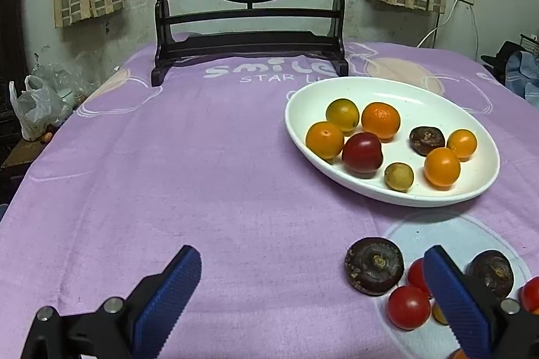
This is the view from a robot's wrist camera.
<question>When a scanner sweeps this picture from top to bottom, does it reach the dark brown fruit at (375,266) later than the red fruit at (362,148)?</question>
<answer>yes</answer>
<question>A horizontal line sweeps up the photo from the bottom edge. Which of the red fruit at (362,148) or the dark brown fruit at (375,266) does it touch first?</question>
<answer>the dark brown fruit</answer>
